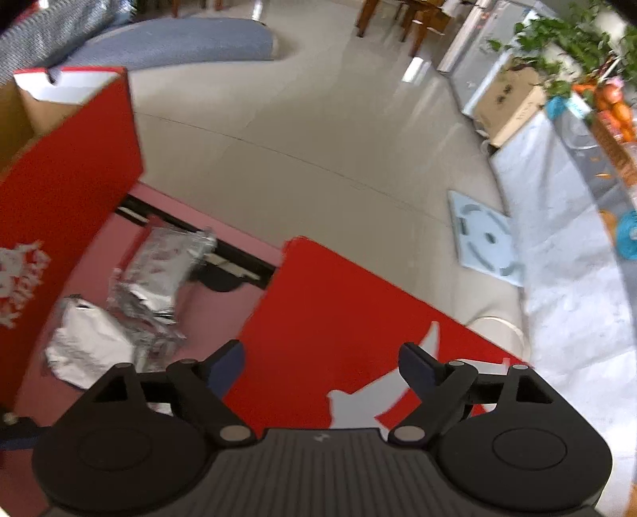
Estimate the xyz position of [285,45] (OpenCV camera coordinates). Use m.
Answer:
(-0.159, -1.042, 1.049)

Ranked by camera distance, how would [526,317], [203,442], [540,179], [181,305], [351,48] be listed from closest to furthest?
[203,442] → [181,305] → [526,317] → [540,179] → [351,48]

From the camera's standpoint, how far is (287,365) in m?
0.167

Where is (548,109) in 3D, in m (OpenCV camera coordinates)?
(0.785, -0.571, 0.670)

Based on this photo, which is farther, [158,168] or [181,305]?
[158,168]

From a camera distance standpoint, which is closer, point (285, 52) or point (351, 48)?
point (285, 52)

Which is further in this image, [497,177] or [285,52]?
[285,52]

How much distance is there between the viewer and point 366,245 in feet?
2.048

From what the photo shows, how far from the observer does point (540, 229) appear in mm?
666

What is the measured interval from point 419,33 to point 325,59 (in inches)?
32.82

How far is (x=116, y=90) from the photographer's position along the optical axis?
0.150m

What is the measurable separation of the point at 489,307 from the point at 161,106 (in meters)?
1.045

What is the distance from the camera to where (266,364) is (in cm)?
16.4

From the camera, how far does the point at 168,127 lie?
638 millimetres

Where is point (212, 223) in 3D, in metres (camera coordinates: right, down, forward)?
(-0.094, -0.045, 0.244)

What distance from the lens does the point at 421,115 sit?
1.007 m

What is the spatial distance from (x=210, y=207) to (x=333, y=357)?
1.615 ft

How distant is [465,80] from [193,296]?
64.61 inches

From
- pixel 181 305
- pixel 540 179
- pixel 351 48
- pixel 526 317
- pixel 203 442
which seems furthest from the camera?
pixel 351 48

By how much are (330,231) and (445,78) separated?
1.556 m

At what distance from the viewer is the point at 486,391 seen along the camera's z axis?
7.5 cm

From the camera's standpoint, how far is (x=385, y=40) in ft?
4.926

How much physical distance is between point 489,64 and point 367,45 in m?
0.732
